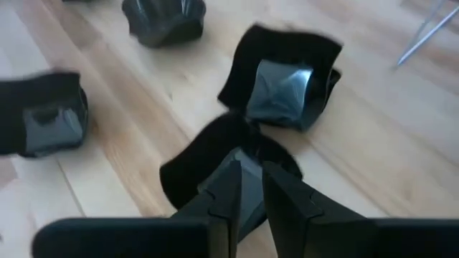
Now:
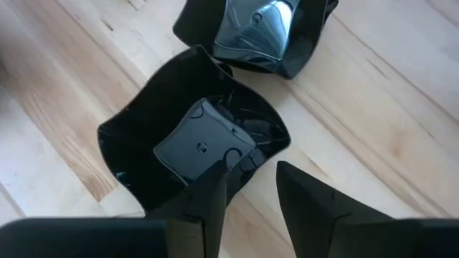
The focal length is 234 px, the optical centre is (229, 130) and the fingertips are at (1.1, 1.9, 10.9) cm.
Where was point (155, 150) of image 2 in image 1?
[198, 187]
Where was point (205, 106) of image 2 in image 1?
[240, 152]
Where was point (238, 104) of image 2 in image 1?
[264, 150]
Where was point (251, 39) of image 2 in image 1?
[276, 102]
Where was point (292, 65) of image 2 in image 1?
[306, 120]
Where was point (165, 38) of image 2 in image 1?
[210, 104]
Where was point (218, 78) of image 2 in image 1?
[249, 133]
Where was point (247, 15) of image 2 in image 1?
[273, 85]
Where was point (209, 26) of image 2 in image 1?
[244, 94]
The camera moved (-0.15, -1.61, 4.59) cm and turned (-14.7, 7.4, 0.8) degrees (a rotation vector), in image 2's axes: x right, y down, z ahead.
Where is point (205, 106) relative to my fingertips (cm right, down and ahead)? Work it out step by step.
In image 1: (240, 152)
Lens distortion: small
With the camera's turn undone = (240, 152) rotated by (14.7, -7.4, -0.8) degrees = (209, 92)
Parallax in y = 92 - 106 = -14 px
Pixels from centre = 92 - 130 = -38 px
Depth = (focal length × move down - pixels from centre × move ahead) / parallax = (234 × (-1.61) - (-38) × 4.59) / (-14) = (-376.74 - (-174.42)) / (-14) = -202.32 / (-14) = 14.5 cm
Right of the camera = (x - centre x) × depth / focal length = (205 - 229) × 14.5 / 234 = -1.5 cm
Down from the camera = (y - centre y) × depth / focal length = (106 - 130) × 14.5 / 234 = -1.5 cm
From the fingertips = (right, down, depth) - fingertips = (-1.5, -1.5, 14.5) - (1.1, 1.9, 10.9) = (-2.6, -3.4, 3.6) cm
Would closing now pinch that exact spot? no
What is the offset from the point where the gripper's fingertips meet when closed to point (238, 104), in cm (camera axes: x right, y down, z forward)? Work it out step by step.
In image 1: (264, 150)
Lens distortion: small, but the shift is too small to rely on once the turn is undone
Estimated depth ≈ 13.9 cm
Right of the camera = (x - centre x) × depth / focal length = (238 - 229) × 13.9 / 234 = 0.5 cm
Down from the camera = (y - centre y) × depth / focal length = (104 - 130) × 13.9 / 234 = -1.5 cm
From the fingertips = (right, down, depth) - fingertips = (0.5, -1.5, 13.9) - (1.1, 1.9, 10.9) = (-0.6, -3.4, 3.0) cm
Would closing now pinch that exact spot? no
